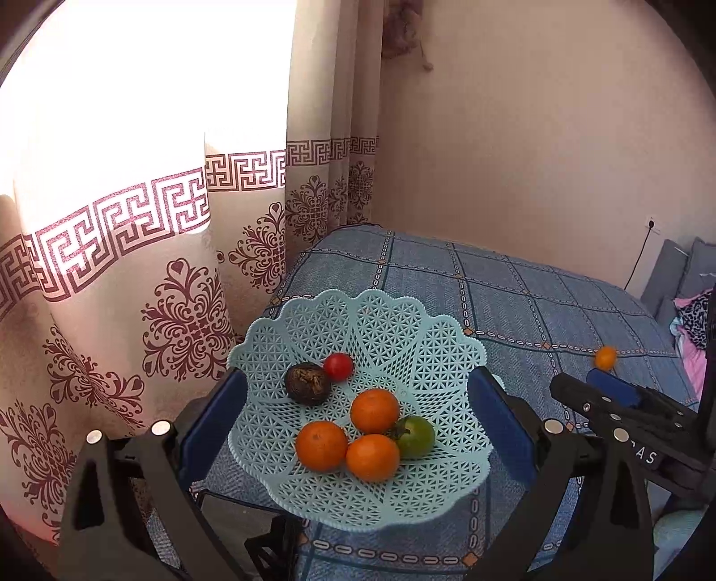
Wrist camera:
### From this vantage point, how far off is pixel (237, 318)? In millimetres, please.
Around 387mm.

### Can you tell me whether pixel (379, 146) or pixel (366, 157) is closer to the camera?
Pixel (366, 157) sits closer.

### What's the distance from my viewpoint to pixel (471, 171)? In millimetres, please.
Approximately 971mm.

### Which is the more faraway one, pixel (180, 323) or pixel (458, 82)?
That would be pixel (458, 82).

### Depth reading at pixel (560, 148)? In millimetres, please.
Somewhere near 797mm.

